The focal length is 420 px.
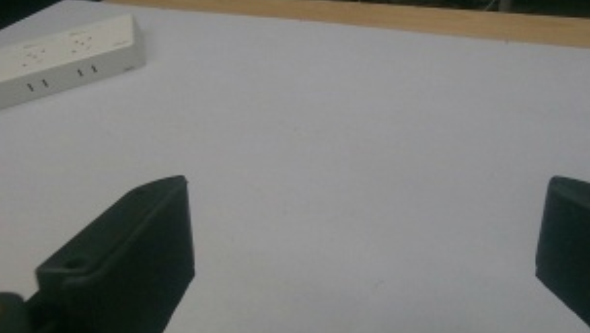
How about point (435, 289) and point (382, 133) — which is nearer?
point (435, 289)

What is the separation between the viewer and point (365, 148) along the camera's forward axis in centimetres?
27.1

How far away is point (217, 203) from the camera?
0.256m

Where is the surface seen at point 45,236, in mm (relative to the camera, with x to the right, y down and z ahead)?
(-148, 42, 258)

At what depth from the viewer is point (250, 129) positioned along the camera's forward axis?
0.308 meters

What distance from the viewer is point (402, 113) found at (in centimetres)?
29.3

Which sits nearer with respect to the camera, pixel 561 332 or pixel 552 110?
pixel 561 332

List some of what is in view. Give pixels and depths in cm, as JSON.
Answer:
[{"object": "power strip", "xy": [20, 73], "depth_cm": 39.1}]

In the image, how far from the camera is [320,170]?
0.864ft

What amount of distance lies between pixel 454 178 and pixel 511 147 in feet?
0.148

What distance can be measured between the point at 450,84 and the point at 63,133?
30.4 centimetres

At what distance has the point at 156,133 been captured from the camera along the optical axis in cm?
32.4

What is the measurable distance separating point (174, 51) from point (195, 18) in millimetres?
80

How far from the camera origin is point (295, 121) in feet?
1.003

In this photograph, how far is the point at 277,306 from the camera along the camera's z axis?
197 mm

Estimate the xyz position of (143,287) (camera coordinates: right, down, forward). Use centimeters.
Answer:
(-2.6, 2.1, 7.3)

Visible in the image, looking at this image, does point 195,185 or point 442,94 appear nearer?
point 195,185

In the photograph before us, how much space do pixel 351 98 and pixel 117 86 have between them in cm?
21.7
